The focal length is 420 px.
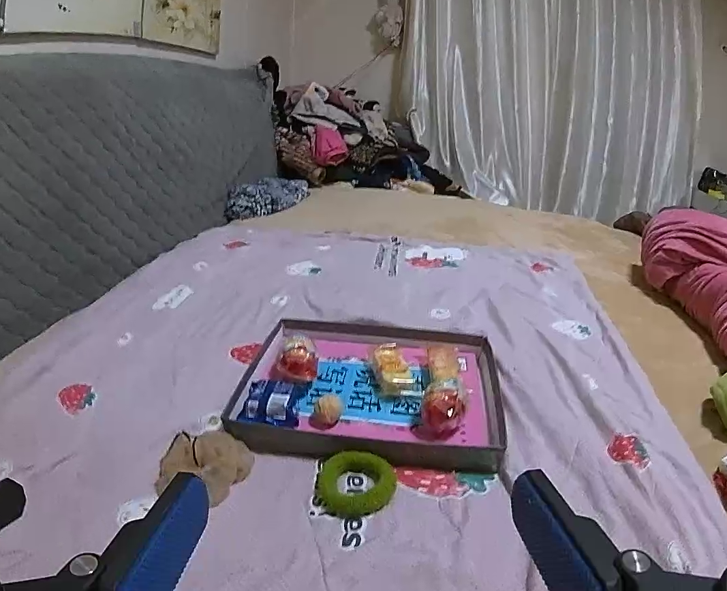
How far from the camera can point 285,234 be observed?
3.500 ft

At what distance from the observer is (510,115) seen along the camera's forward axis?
2380 mm

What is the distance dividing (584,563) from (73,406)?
564 millimetres

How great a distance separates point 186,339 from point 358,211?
2.945ft

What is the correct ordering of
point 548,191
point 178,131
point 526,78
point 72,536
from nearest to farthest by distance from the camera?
point 72,536 → point 178,131 → point 526,78 → point 548,191

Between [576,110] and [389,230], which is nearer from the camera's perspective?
[389,230]

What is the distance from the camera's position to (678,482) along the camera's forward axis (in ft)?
1.109

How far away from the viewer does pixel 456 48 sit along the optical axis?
2281 millimetres

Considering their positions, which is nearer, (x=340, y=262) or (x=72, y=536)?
(x=72, y=536)

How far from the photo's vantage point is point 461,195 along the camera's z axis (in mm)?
2318

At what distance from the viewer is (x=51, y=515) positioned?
28.2 centimetres

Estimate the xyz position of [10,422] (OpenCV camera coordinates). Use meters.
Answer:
(-0.461, 0.142, 0.381)

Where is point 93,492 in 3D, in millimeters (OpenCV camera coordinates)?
(-273, 185, 320)

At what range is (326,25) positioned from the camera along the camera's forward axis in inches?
95.57

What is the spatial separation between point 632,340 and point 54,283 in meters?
1.114

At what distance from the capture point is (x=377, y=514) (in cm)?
33.3

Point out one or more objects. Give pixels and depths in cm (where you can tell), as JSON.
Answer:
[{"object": "fuzzy green ring", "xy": [357, 484]}, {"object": "tray", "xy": [258, 426], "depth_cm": 40.7}]

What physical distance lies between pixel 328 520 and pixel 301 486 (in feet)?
0.169
